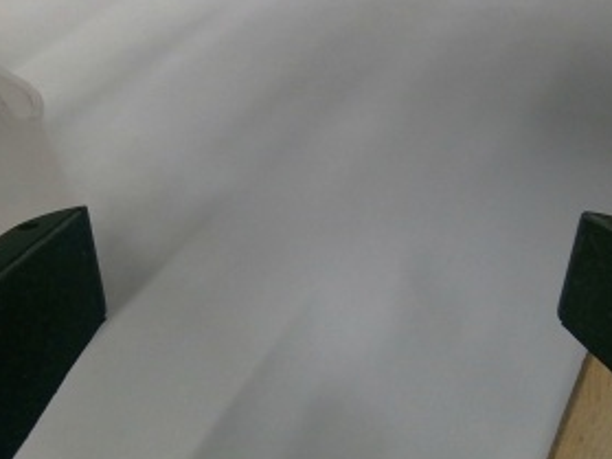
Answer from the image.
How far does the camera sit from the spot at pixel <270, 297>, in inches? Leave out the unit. 6.3
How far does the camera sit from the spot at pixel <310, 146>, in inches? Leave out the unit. 8.1
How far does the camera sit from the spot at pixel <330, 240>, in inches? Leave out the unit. 6.9
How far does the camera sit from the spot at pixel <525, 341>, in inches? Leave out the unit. 5.8
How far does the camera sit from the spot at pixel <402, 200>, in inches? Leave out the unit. 7.3
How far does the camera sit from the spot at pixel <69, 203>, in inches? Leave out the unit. 7.4
